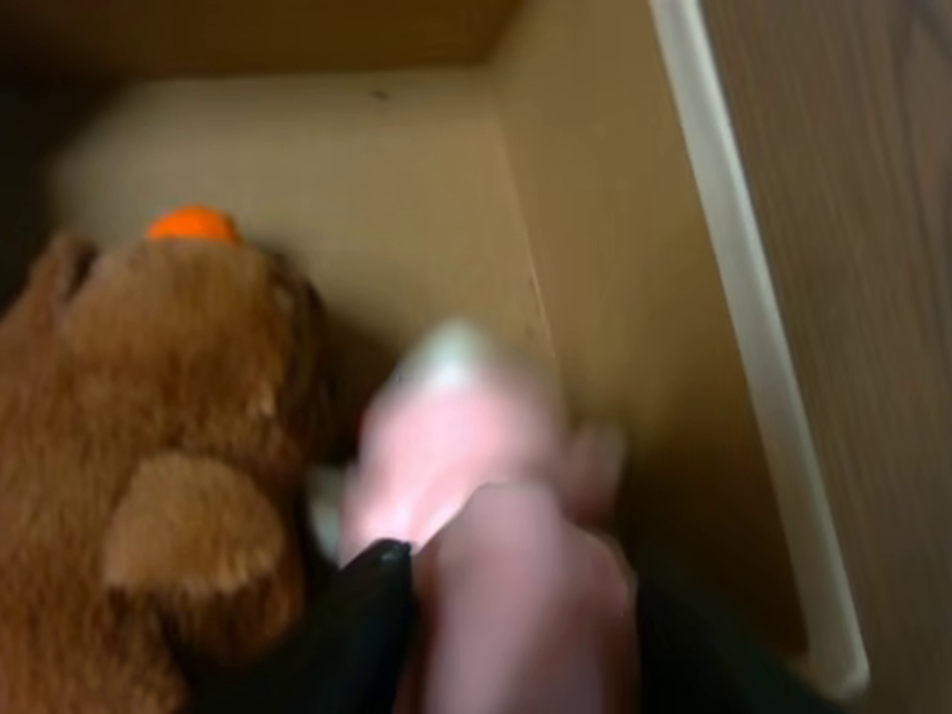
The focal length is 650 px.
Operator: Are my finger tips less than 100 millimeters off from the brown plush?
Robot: yes
